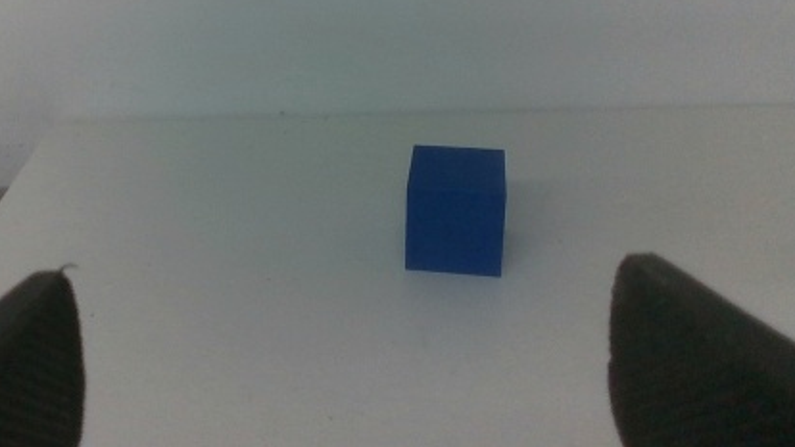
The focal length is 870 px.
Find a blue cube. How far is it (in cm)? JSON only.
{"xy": [456, 183], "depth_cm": 45.1}
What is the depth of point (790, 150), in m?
0.566
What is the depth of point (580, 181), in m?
0.544
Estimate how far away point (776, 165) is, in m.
0.551
